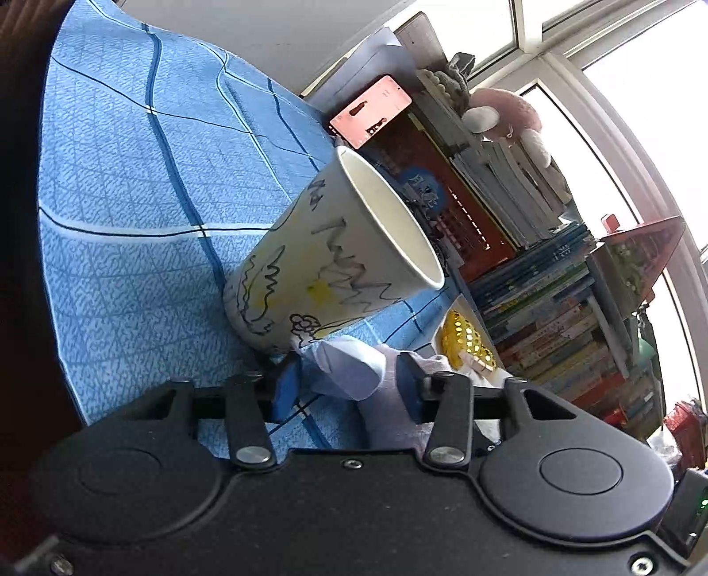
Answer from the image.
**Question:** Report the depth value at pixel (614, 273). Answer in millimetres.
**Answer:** I'd say 519 millimetres.

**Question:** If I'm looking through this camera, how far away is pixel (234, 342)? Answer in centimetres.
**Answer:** Maybe 15.1 centimetres.

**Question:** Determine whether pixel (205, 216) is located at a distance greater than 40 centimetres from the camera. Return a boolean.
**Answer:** false

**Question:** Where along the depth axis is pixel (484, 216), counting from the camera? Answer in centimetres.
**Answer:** 55.1 centimetres from the camera.

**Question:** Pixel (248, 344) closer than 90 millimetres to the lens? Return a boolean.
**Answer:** false

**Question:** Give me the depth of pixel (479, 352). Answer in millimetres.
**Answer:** That's 363 millimetres.

